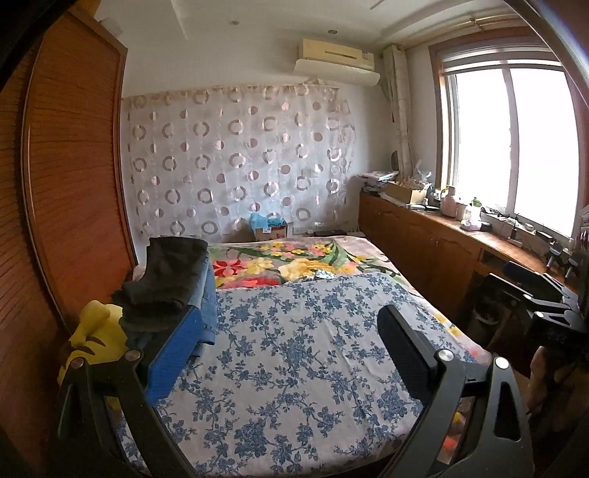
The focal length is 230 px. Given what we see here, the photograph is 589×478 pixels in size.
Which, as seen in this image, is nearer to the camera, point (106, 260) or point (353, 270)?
point (106, 260)

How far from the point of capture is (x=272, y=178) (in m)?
2.047

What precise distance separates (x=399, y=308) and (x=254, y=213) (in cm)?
179.7

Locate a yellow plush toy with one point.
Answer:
(92, 338)

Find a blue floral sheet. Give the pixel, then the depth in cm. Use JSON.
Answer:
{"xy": [302, 360], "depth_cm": 37.5}

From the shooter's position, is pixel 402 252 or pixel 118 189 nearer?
pixel 118 189

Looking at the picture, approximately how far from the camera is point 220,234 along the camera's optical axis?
2110 millimetres

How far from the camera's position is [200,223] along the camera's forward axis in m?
2.025

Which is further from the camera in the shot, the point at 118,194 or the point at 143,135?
the point at 143,135

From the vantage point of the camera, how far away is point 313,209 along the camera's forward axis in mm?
2218

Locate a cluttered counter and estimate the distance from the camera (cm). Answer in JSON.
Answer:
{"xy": [460, 235], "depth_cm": 117.2}

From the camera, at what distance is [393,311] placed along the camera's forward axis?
97 mm

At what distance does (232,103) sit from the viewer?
66.64 inches

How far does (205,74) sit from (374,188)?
1.972 m

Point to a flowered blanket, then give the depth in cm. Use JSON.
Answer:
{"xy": [295, 261], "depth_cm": 128.4}

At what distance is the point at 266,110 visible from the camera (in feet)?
5.858

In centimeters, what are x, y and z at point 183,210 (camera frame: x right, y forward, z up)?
(-97.3, 194.6, 35.4)

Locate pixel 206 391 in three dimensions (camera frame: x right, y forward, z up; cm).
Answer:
(-13.4, 30.1, -23.3)

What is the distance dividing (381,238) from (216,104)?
1949mm

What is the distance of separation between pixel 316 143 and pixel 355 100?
65.7 cm

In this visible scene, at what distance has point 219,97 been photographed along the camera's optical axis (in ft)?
5.385
